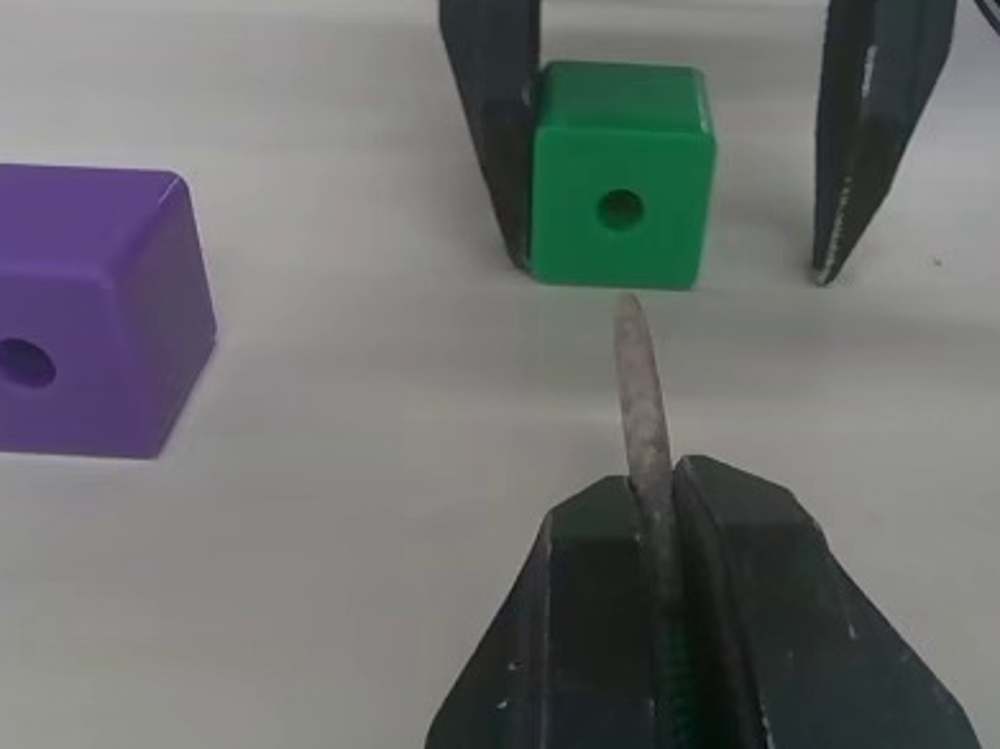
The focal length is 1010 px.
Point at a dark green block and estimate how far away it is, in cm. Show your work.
Location: (620, 180)
Opposite edges: (617, 288), (626, 63)
Apparent size = sqrt((626 - 617)^2 + (288 - 63)^2) = 225 px
Real size ≈ 3.9 cm
Depth = focal length * real size / apparent size = 1010 * 3.9 / 225 = 17.5 cm
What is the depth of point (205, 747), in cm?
10.3
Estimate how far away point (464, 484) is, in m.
0.14
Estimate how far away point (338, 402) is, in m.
0.15
